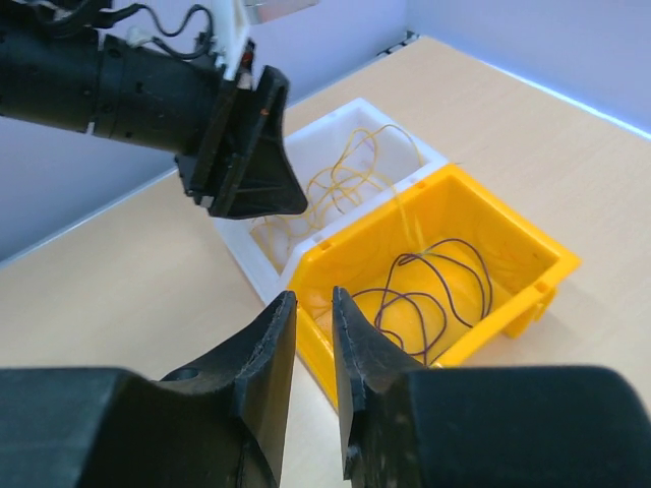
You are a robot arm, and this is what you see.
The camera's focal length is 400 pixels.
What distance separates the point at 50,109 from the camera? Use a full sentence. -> The range from the camera to the point at 50,109 is 0.189 metres.
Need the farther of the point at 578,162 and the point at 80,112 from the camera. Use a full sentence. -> Out of the point at 578,162 and the point at 80,112, the one further from the camera is the point at 578,162.
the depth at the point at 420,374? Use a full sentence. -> From where the picture was taken, the point at 420,374 is about 0.033 metres away.
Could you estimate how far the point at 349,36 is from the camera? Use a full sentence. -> The point at 349,36 appears at a camera distance of 0.560 metres.
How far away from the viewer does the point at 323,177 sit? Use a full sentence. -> The range from the camera to the point at 323,177 is 0.399 metres.
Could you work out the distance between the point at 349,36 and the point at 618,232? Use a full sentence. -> The point at 349,36 and the point at 618,232 are 0.420 metres apart.
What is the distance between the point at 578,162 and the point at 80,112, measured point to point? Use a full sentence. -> The actual distance between the point at 578,162 and the point at 80,112 is close to 0.417 metres.
